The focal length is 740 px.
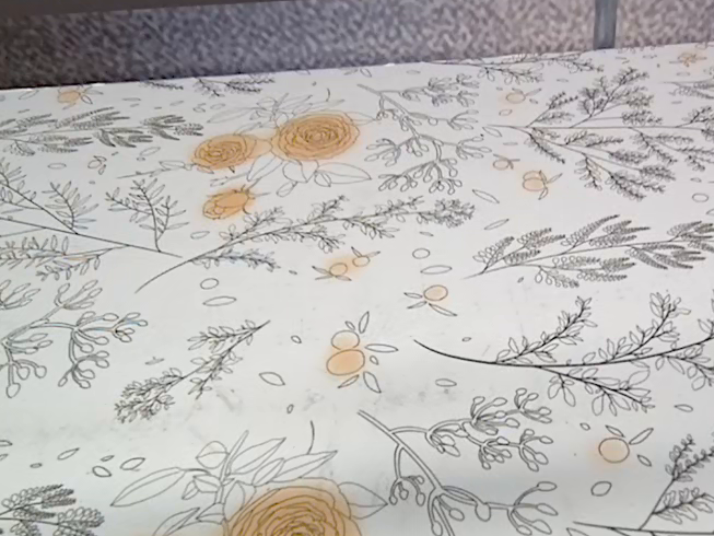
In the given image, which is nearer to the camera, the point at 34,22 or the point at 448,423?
the point at 448,423

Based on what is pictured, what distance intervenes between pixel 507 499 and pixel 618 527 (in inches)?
1.27

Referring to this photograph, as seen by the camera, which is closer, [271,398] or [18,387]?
[271,398]

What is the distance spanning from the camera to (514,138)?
0.340 m

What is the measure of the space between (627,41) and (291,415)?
31.0 centimetres

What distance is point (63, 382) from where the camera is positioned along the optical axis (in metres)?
0.271

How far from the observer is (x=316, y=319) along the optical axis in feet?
0.895

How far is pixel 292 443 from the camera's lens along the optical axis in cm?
23.3

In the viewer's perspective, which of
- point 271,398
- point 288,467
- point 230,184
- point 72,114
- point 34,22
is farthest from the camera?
point 34,22

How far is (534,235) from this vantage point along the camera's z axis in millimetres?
288

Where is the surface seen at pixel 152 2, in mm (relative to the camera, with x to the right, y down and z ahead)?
(-102, -128, 444)

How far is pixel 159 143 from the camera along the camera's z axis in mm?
378

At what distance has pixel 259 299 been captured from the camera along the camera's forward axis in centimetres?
28.6

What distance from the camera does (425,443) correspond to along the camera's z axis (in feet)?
0.730

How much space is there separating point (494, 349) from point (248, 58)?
0.887ft

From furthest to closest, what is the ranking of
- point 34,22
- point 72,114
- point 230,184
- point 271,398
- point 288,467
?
point 34,22, point 72,114, point 230,184, point 271,398, point 288,467

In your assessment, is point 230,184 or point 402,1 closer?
point 230,184

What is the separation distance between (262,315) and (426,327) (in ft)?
0.199

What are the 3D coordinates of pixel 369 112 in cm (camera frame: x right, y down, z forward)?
(1.0, -6.8, 37.4)

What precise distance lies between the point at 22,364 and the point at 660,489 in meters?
0.219

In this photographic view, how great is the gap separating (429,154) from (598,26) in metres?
0.160

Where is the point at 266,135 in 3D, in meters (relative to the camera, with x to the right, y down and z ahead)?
(-0.038, -0.056, 0.371)

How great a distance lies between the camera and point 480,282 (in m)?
0.273
